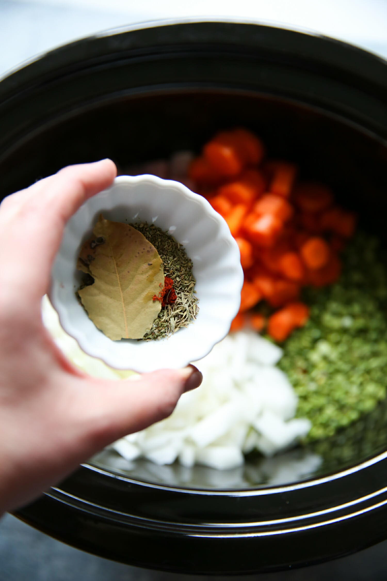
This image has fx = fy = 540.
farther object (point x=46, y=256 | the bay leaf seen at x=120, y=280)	The bay leaf seen at x=120, y=280.
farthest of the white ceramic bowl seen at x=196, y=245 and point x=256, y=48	Point x=256, y=48.
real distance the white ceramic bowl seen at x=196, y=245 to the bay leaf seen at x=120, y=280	39 millimetres.
